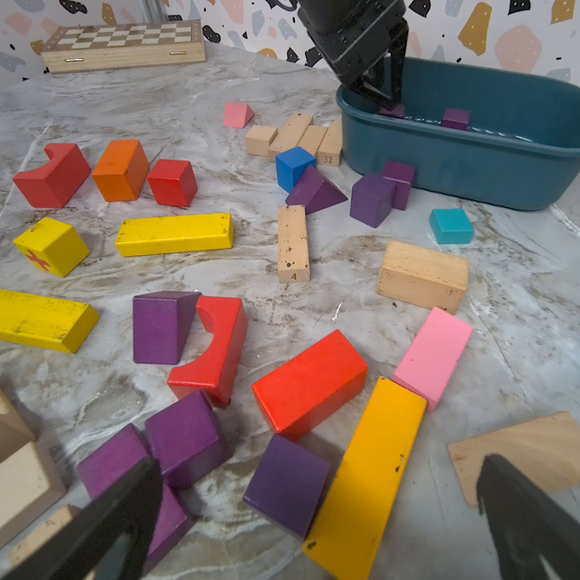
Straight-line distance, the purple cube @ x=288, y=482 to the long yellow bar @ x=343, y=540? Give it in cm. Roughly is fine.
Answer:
My estimate is 3 centimetres.
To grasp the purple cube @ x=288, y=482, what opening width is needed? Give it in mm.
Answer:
That'd be about 31 millimetres.
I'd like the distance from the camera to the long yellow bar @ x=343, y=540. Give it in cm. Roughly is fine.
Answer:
15 centimetres or so.
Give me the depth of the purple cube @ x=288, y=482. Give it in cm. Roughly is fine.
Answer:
It's 15 centimetres away.
